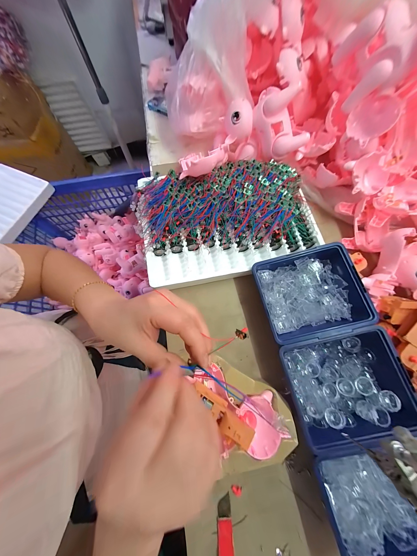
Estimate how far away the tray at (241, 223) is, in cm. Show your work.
Edge pixels: (142, 235), (307, 204)
Actual size ≈ 34.7 cm
Size in pixels = √((307 − 142)² + (235 − 204)²) = 168 px
Focal length ≈ 180 px
Distance = focal length × actual size ÷ size in pixels = 180 × 34.7 ÷ 168 = 37.2 cm
